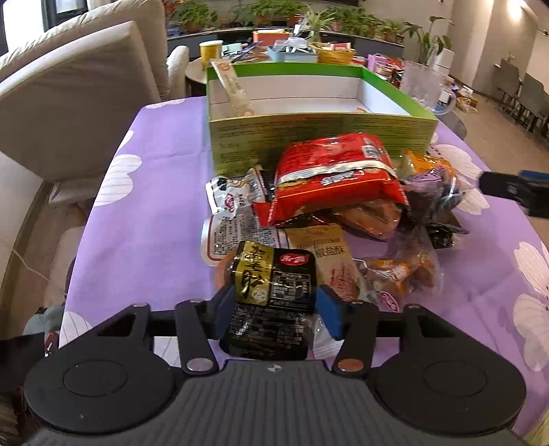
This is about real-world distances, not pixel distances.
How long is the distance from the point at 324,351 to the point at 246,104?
0.982 feet

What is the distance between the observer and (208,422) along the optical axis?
0.040m

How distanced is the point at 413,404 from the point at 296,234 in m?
0.170

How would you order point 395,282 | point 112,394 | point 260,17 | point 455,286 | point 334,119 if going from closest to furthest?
point 112,394 < point 395,282 < point 455,286 < point 334,119 < point 260,17

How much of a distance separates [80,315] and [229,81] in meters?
0.335

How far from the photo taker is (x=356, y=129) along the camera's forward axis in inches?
9.70

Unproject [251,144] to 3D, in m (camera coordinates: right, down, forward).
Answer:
(-0.022, -0.082, 0.236)

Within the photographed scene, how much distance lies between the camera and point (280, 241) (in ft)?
0.668

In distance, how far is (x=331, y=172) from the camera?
0.185 metres

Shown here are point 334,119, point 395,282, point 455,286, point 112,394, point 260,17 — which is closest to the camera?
point 112,394

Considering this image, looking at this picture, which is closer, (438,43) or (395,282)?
(395,282)

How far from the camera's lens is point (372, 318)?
0.086 m

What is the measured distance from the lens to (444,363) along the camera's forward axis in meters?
0.052

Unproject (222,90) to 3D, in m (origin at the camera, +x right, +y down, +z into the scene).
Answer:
(-0.071, -0.194, 0.315)

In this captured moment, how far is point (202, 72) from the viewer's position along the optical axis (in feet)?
2.679

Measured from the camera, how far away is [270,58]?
2.980ft

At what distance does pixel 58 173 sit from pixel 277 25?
2.233 metres

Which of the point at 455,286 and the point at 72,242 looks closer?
the point at 455,286

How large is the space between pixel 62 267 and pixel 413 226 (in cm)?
107.5

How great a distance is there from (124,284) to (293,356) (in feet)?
0.464

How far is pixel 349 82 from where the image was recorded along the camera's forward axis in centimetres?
39.8

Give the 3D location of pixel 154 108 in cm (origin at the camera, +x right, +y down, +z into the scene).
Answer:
(-20.8, -21.2, 37.9)
